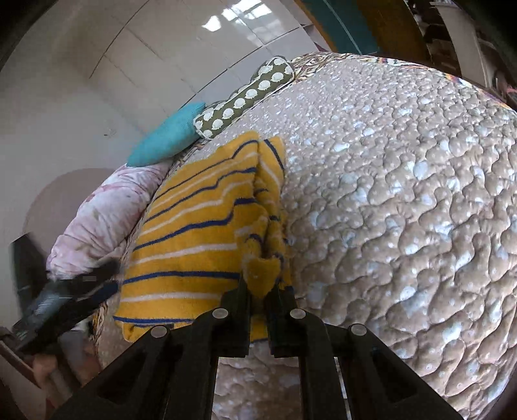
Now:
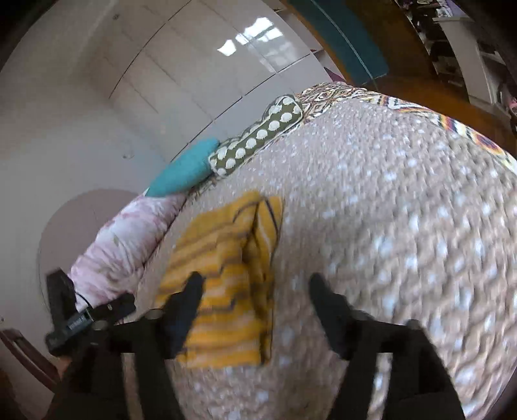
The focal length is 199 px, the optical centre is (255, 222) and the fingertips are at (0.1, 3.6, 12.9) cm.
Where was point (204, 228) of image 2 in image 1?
[195, 172]
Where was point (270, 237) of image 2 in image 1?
[277, 174]
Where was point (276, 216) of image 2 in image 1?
[279, 154]
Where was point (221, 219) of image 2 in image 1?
[216, 159]
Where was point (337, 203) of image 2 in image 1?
[349, 136]
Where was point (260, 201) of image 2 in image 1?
[259, 139]
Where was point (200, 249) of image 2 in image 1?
[192, 190]
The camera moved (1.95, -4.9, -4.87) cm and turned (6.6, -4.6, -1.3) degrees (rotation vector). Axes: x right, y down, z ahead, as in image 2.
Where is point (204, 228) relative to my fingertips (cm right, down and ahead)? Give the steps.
Match in image 1: (195, 172)
Lens distortion: small
With the camera's turn undone = (195, 172) rotated by (-6.6, 4.6, 1.3) degrees = (214, 195)
Parallax in y = 195 - 228 = -33 px
Pixels from centre = 195 - 222 = -27 px
Depth = (focal length × move down - pixels from centre × move ahead) / parallax = (199 × (-4.9) - (-27) × (-4.87)) / (-33) = (-975.1 - 131.49) / (-33) = -1106.59 / (-33) = 33.5 cm
Right of the camera ≈ -8.8 cm
Down from the camera ≈ 1.1 cm
From the fingertips = (right, down, depth) - fingertips = (-8.8, 1.1, 33.5) - (0.1, 3.6, 12.9) = (-8.9, -2.5, 20.6) cm
Between the fingers? no
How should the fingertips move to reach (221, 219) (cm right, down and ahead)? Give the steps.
Match in image 1: (216, 159)
Lens distortion: too large to triangulate
Depth ≈ 31.4 cm
Right of the camera = (x - centre x) × depth / focal length = (221 - 255) × 31.4 / 199 = -5.4 cm
Down from the camera = (y - centre y) × depth / focal length = (219 - 222) × 31.4 / 199 = -0.5 cm
From the fingertips = (right, down, depth) - fingertips = (-5.4, -0.5, 31.4) - (0.1, 3.6, 12.9) = (-5.5, -4.1, 18.5) cm
Between the fingers? no
